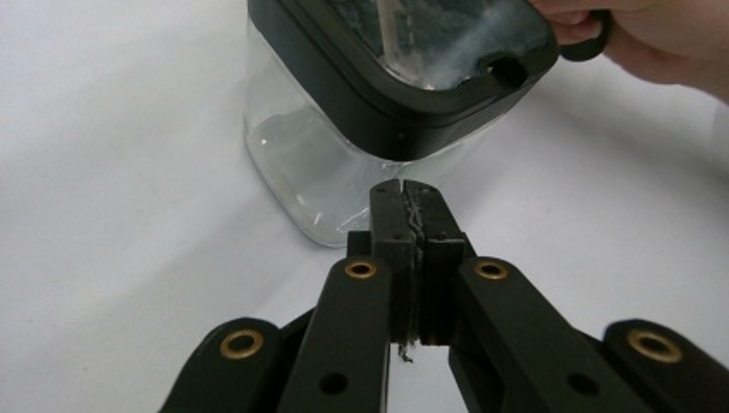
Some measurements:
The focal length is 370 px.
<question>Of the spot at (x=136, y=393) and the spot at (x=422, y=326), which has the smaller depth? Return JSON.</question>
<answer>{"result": "spot at (x=422, y=326)"}</answer>
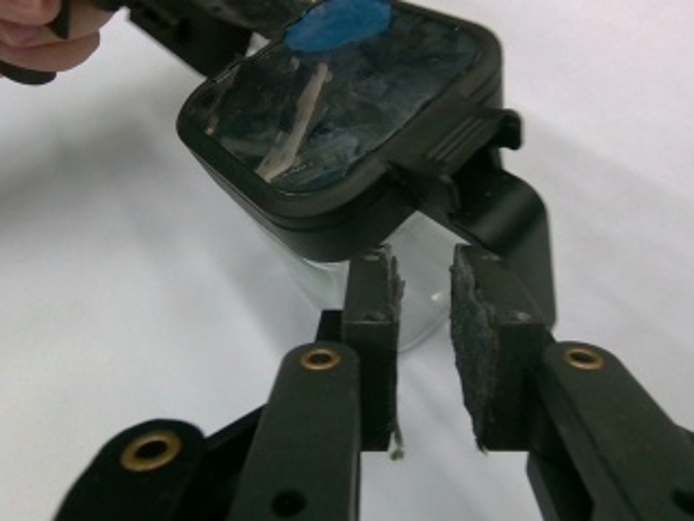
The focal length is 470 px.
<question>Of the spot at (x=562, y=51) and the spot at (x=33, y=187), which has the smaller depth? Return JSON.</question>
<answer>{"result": "spot at (x=562, y=51)"}</answer>
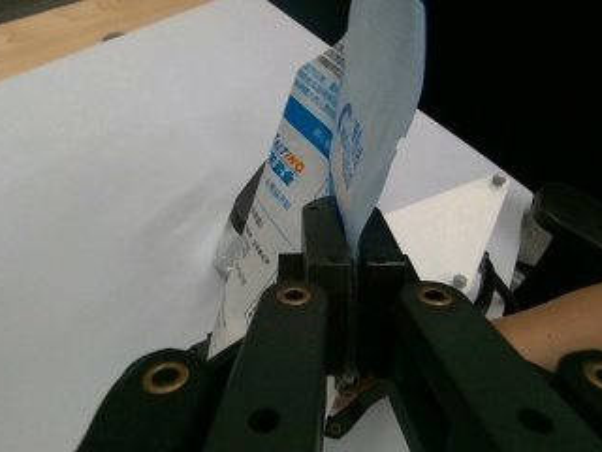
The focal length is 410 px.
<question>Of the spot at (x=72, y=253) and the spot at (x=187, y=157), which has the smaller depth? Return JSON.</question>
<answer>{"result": "spot at (x=72, y=253)"}</answer>
